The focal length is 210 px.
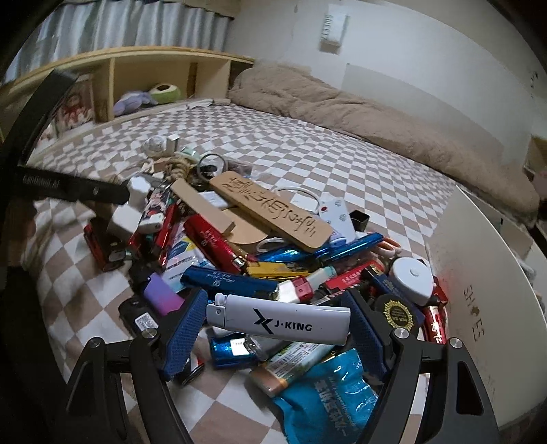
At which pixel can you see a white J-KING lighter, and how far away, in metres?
[278, 321], 0.099 metres

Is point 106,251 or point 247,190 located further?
point 247,190

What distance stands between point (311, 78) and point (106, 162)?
3.531 ft

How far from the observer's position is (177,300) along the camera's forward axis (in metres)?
0.144

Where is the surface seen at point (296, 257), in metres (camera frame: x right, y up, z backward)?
(0.020, -0.022, -0.207)

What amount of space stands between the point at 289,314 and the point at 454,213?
272mm

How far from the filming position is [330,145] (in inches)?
24.11

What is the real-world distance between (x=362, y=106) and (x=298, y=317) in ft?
3.577

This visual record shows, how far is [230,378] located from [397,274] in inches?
6.82

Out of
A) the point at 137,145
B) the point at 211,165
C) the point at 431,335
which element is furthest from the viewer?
the point at 137,145

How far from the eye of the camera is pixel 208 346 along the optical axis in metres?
0.133

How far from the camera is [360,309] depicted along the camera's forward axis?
0.089 meters

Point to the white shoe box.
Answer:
(478, 290)

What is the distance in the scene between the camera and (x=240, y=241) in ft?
0.688

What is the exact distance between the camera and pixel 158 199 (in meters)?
0.202

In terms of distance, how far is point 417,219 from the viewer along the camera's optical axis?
0.347 metres

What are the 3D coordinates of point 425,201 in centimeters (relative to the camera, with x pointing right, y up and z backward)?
(37.8, 8.6, -43.4)

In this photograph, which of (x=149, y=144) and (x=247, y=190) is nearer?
(x=247, y=190)

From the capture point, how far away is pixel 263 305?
104mm

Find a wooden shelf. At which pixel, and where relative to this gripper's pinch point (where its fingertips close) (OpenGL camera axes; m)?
(136, 82), offset (-0.655, 0.757, -0.501)
